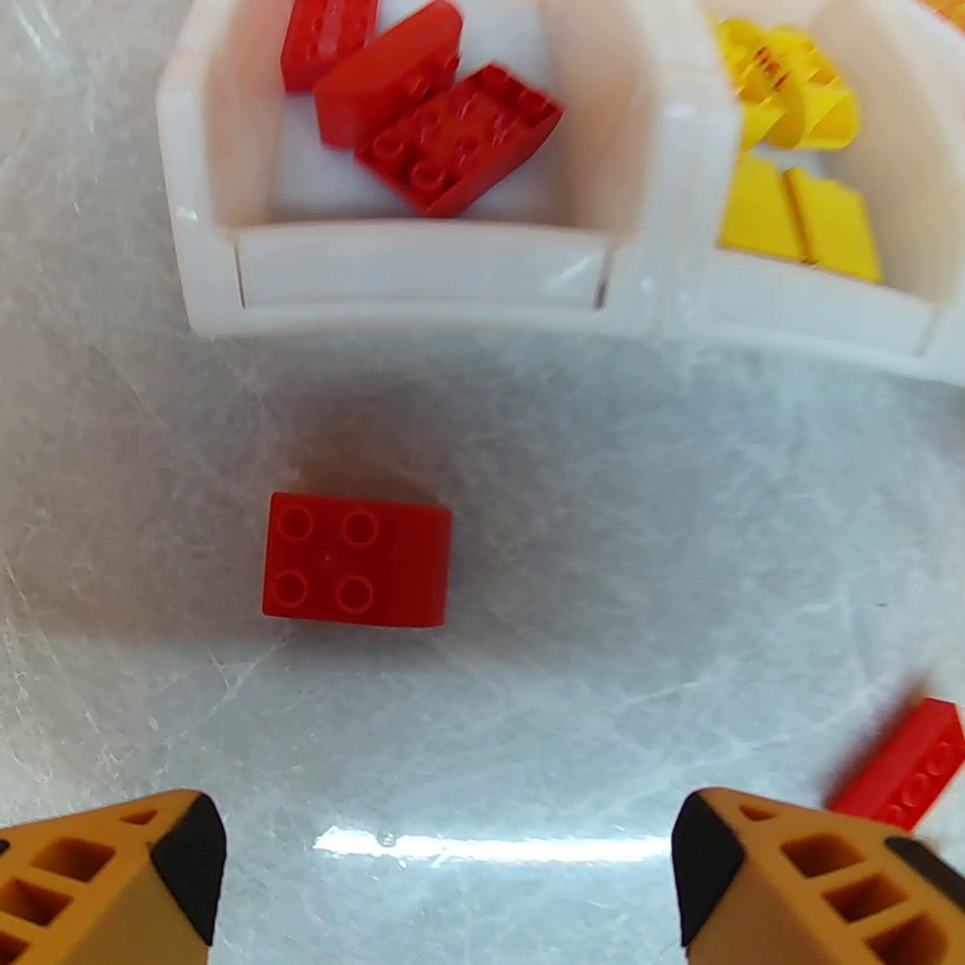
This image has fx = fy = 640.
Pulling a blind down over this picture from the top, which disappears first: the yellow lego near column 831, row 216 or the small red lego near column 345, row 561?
The yellow lego
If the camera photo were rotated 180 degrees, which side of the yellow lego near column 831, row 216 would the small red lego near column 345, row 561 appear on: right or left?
Right
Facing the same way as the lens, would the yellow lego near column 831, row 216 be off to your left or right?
Right
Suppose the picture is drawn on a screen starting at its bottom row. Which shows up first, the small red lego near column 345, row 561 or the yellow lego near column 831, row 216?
The small red lego
